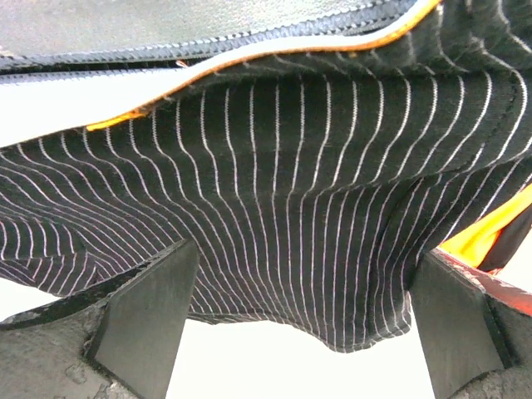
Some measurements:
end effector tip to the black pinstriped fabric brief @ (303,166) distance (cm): 4.8
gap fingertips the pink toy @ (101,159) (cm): Not in frame
